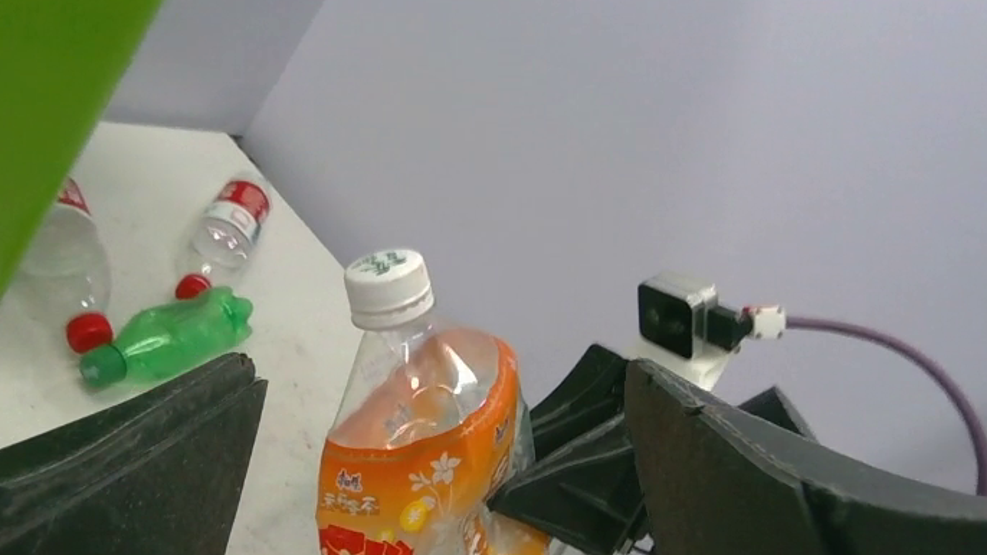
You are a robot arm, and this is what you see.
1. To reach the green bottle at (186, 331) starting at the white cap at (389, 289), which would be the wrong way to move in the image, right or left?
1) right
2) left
1)
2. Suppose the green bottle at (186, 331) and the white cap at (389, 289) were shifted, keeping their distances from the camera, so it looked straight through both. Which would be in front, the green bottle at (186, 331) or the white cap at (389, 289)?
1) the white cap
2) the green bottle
1)
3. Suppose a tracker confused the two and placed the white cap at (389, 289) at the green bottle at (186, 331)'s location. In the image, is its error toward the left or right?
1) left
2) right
1)
